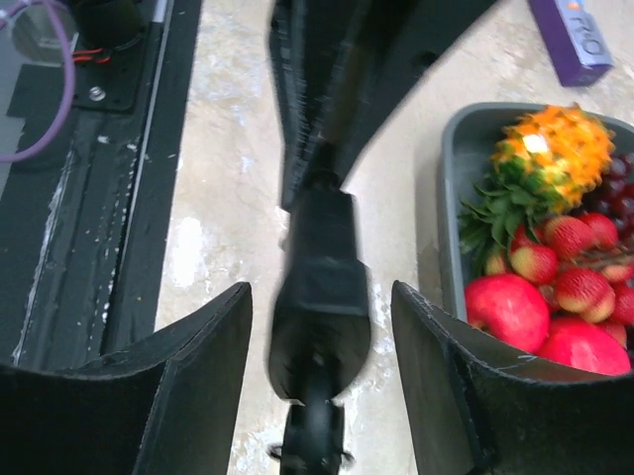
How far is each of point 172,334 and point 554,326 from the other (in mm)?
346

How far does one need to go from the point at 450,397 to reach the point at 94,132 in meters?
0.433

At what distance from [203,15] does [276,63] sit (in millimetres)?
403

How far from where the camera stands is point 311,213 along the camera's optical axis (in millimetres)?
115

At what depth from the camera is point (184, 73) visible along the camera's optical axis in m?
0.436

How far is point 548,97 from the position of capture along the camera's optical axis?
503 millimetres

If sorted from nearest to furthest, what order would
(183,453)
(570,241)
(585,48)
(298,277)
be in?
(183,453)
(298,277)
(570,241)
(585,48)

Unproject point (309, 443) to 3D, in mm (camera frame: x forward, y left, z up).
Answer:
(92, 4, -47)

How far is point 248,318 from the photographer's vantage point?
0.140 meters

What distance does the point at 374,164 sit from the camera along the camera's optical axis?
0.432 metres

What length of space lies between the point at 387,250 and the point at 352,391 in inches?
5.56

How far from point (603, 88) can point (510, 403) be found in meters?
0.632

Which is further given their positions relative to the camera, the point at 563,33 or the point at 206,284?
the point at 563,33

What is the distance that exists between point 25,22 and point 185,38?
0.543 feet

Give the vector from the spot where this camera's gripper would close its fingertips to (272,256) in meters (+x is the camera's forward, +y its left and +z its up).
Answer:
(0.233, 0.049, 0.005)

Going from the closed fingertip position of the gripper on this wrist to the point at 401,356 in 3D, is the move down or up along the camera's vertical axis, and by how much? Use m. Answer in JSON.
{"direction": "down", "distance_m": 0.019}

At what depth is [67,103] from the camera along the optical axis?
361mm

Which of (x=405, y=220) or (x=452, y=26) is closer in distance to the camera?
(x=452, y=26)

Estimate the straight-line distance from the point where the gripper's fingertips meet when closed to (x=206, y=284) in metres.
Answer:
0.242

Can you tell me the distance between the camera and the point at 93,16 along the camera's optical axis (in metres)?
0.379

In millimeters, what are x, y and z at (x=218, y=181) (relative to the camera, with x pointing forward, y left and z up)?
(399, 109, 64)

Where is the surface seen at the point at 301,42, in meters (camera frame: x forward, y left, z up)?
(0.112, 0.007, 0.058)

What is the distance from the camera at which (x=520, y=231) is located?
381 mm

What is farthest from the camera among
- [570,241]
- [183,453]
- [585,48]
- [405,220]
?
[585,48]

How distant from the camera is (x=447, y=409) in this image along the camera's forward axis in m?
0.081

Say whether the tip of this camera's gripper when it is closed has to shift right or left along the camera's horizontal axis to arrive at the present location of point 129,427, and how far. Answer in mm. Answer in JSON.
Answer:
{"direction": "left", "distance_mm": 27}

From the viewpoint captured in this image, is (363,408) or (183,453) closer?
(183,453)
